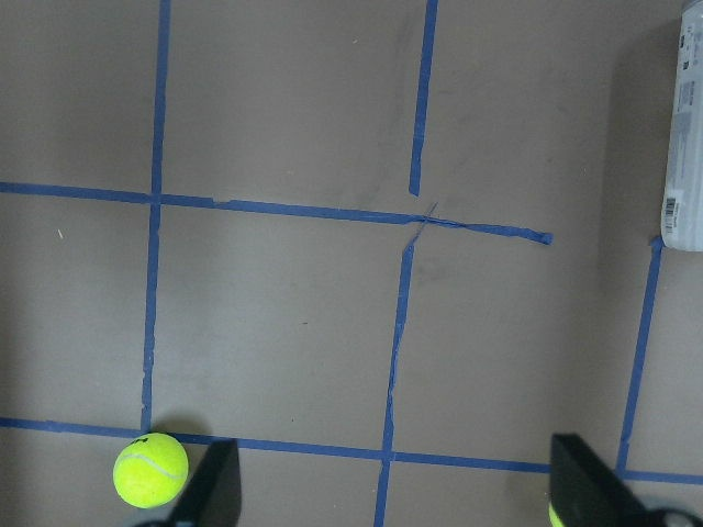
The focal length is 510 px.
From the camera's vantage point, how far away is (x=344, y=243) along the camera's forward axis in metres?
0.487

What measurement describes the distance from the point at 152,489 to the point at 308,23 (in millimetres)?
443

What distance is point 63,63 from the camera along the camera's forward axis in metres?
0.469

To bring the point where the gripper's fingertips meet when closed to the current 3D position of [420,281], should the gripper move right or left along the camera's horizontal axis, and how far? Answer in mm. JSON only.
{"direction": "right", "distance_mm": 52}

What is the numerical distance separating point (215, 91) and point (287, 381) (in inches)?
11.20

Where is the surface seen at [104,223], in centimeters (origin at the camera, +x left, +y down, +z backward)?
(23.7, -4.0, -48.7)

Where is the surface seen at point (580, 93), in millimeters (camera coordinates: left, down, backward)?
(-209, -158, -468)

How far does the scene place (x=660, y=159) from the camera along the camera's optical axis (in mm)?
475

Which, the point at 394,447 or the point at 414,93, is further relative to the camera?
the point at 394,447

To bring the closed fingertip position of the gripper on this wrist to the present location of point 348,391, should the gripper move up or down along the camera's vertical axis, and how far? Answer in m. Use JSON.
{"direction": "down", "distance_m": 0.067}

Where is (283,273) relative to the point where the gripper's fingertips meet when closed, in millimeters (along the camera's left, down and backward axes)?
(79, -49, -331)

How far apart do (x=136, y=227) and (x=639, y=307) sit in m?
0.490

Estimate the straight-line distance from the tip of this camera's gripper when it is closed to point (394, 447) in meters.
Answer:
0.375

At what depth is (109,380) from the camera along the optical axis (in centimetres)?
50.7

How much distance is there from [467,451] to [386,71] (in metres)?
0.377

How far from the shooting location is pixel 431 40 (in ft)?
1.521

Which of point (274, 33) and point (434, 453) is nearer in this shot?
point (274, 33)

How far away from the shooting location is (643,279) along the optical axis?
48.9 cm

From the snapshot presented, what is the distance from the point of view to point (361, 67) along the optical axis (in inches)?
18.39

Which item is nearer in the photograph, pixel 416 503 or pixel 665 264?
pixel 665 264

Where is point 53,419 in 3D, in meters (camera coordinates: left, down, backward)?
(0.302, 0.156, -0.513)

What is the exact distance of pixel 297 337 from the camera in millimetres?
500

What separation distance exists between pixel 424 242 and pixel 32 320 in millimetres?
391

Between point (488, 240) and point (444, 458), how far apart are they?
22.2cm

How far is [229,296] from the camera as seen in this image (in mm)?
495
